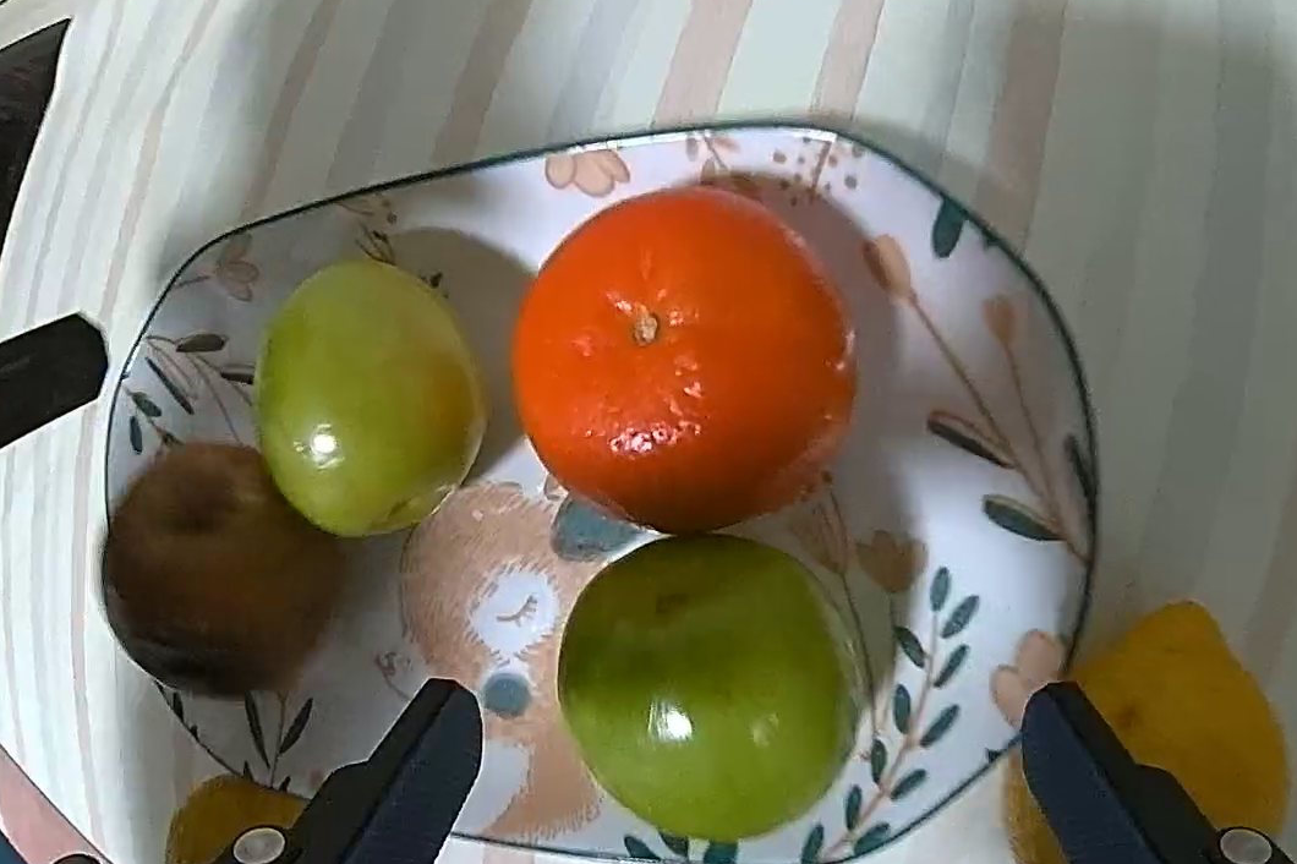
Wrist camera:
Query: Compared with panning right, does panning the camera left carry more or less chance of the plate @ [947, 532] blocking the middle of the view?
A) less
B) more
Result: A) less
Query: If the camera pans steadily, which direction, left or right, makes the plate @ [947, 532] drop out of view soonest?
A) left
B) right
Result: A) left
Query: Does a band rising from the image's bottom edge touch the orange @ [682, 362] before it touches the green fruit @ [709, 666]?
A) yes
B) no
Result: B) no
